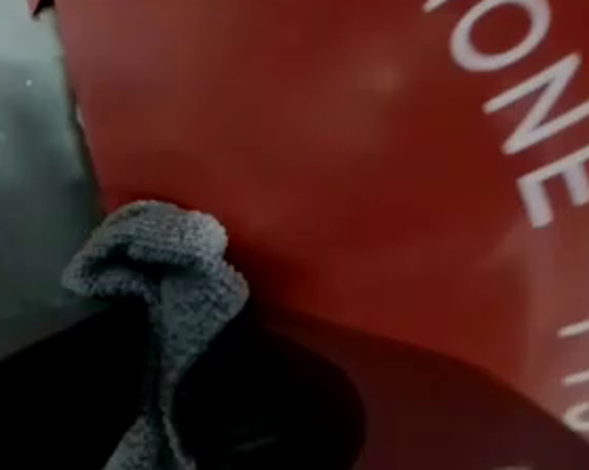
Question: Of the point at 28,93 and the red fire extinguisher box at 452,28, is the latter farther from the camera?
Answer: Nope.

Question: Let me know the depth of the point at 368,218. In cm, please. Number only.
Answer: 7.8

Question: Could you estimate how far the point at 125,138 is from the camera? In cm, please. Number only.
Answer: 11.3

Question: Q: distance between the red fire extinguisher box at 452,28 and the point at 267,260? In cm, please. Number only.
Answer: 7.3

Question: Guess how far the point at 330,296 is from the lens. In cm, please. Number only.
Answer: 9.2

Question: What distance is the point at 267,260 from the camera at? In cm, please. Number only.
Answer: 9.5

